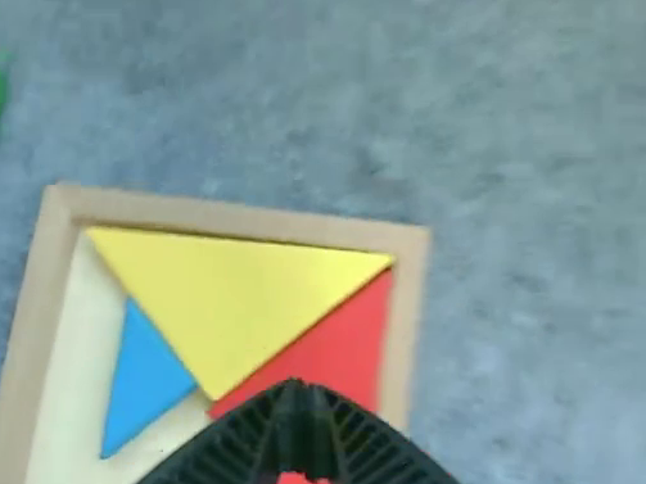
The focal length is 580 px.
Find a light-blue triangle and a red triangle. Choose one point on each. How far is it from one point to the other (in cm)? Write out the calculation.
Light-blue triangle: pixel (152, 380), depth ~ 17.2 cm
Red triangle: pixel (337, 354), depth ~ 17.4 cm
Difference across the image ~ 5.5 cm
Depth difference = 17.4 - 17.2 = 0.2 cm
Straight-line distance = sqrt(difference across the image**2 + depth difference**2) = sqrt(5.5**2 + 0.2**2) = 5.5 cm
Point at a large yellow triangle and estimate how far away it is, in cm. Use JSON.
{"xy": [229, 301], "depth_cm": 17.6}
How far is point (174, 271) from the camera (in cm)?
17.7
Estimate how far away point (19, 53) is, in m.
0.198
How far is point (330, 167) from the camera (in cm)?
19.3
